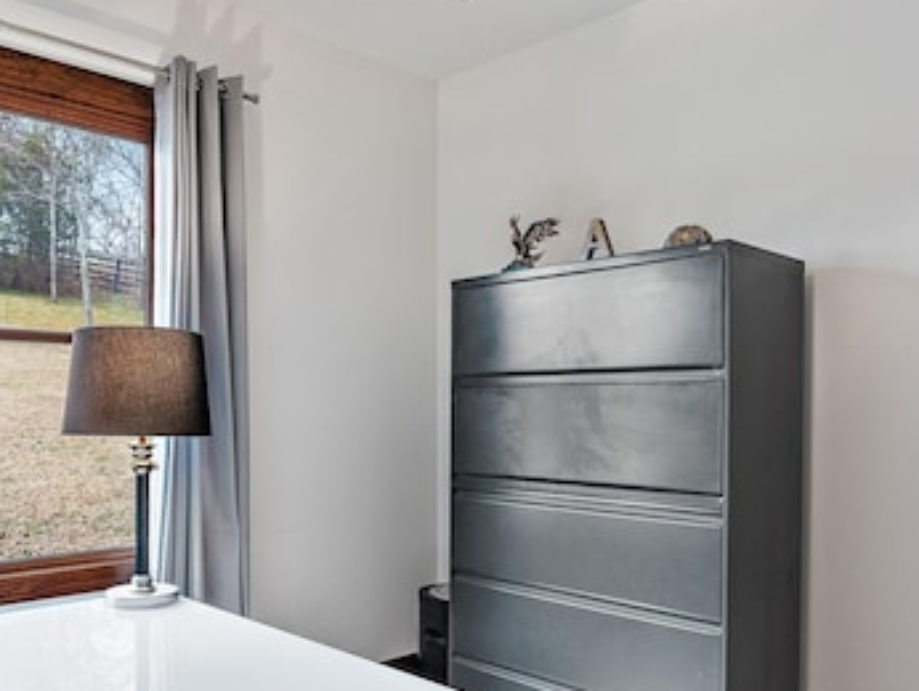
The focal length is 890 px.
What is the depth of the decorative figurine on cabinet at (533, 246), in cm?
311.1
